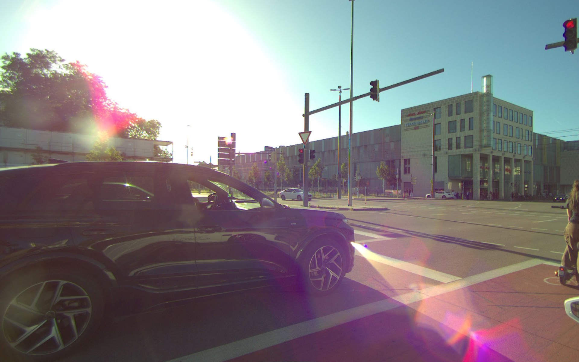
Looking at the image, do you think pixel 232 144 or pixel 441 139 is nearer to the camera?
pixel 232 144

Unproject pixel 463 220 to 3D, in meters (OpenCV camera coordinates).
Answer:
(7.03, 1.48, 12.19)

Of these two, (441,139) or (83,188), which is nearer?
(83,188)

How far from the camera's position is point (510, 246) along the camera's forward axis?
7.24 metres

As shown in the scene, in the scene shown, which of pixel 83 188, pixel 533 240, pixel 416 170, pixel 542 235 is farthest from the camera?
pixel 416 170

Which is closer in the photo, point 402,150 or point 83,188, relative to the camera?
point 83,188

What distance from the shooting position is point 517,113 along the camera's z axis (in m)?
71.2

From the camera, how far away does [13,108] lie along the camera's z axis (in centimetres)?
4870

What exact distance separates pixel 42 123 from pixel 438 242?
2244 inches

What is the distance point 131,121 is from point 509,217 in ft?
255

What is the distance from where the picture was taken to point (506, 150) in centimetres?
6732

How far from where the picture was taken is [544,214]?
15.5 m

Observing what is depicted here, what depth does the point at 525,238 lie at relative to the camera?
27.2 feet

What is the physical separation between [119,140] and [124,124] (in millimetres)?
21237

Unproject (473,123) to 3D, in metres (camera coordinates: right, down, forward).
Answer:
(36.94, -11.60, 60.47)

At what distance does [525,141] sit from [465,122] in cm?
2424

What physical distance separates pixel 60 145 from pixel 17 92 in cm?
1268

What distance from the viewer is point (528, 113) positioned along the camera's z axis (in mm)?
74015

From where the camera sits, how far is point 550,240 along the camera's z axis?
8068 millimetres

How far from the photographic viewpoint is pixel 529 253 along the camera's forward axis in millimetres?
6517

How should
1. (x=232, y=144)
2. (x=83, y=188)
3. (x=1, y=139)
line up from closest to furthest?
(x=83, y=188), (x=232, y=144), (x=1, y=139)

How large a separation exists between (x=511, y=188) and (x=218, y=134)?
6907 cm

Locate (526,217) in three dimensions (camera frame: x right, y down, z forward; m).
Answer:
(11.33, 1.58, 14.30)
